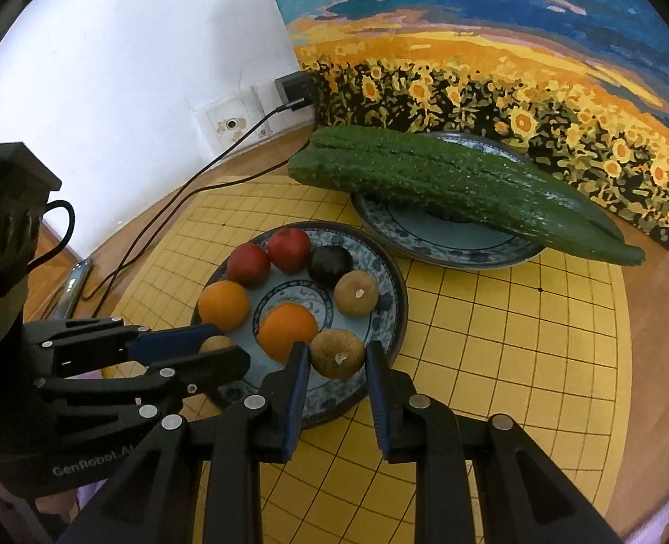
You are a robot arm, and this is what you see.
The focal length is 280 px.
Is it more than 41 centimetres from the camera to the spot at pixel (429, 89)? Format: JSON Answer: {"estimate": false}
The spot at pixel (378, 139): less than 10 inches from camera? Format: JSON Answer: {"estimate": true}
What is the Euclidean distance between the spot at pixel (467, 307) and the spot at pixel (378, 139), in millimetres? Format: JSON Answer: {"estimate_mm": 137}
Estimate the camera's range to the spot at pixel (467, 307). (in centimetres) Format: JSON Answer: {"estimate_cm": 15.6}
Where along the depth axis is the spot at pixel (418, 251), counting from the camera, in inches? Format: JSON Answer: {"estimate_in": 6.7}
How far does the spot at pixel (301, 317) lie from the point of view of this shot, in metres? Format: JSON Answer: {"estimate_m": 0.145}
